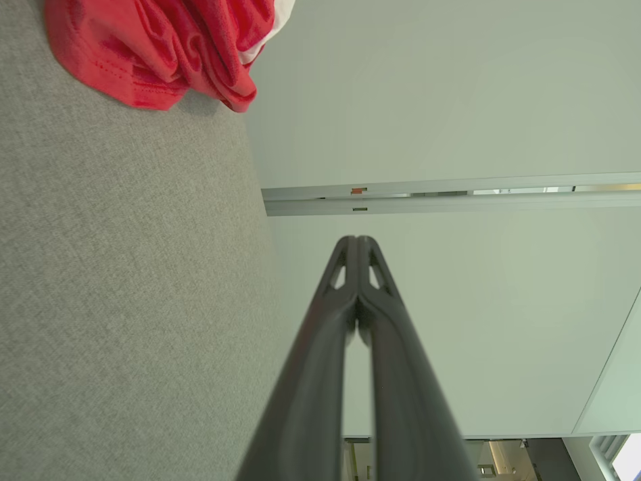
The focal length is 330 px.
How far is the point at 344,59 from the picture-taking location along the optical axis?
2.011 feet

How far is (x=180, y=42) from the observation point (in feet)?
0.657

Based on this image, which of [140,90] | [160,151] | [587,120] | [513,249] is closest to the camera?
[140,90]

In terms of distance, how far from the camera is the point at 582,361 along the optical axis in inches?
37.95

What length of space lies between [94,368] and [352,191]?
2.085 feet

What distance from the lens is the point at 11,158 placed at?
141 millimetres

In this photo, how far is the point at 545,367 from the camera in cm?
99.0

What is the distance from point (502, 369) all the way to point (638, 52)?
2.951ft

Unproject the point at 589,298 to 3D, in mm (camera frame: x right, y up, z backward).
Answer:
(732, -160, -838)

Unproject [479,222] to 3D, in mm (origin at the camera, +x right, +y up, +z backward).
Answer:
(379, 43, -760)

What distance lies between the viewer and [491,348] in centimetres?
97.0

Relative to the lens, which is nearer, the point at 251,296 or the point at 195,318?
the point at 195,318

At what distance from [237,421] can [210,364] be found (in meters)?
0.091

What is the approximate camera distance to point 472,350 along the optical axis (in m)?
0.982

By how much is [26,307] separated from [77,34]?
12.5 centimetres

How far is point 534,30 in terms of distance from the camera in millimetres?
543

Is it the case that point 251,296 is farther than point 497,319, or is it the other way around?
point 497,319

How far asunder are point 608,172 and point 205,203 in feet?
2.705

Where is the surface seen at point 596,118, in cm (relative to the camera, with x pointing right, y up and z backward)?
(55.6, 24.7, -60.4)

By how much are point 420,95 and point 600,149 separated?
1.327 ft

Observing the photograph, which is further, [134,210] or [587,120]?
[587,120]

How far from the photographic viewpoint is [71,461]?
17.0cm

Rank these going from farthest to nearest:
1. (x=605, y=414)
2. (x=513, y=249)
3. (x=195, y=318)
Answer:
(x=605, y=414), (x=513, y=249), (x=195, y=318)
